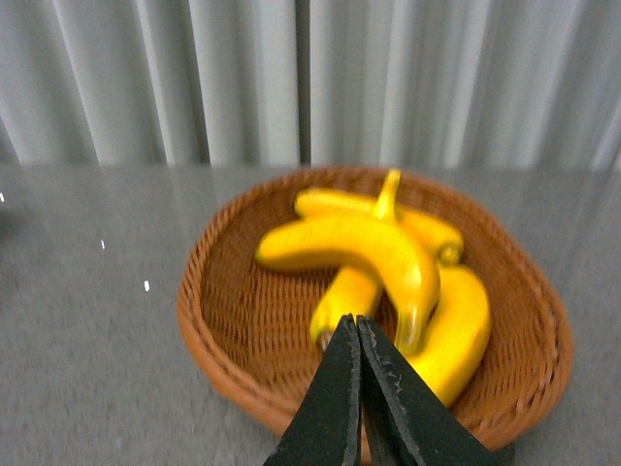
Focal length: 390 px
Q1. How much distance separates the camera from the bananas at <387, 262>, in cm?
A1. 28.3 centimeters

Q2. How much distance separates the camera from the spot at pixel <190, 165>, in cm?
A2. 65.8 centimeters

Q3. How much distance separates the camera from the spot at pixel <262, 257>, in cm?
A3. 35.7 centimeters

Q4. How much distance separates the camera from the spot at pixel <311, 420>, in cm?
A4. 6.3 centimeters

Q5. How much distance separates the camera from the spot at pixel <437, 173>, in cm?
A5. 63.6 centimeters

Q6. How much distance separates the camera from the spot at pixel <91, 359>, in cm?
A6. 29.7 centimeters

